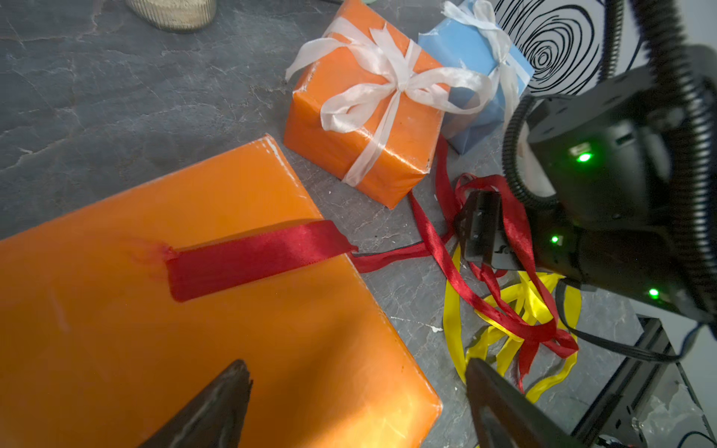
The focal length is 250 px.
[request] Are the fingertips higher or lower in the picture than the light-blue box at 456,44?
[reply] lower
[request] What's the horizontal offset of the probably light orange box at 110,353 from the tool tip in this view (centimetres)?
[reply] left by 9.1 centimetres
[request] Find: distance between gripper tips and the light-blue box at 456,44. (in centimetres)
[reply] about 33.5 centimetres
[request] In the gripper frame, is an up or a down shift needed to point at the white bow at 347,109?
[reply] up
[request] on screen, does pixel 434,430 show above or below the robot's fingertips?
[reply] below
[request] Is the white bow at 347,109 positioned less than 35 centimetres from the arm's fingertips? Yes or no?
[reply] yes
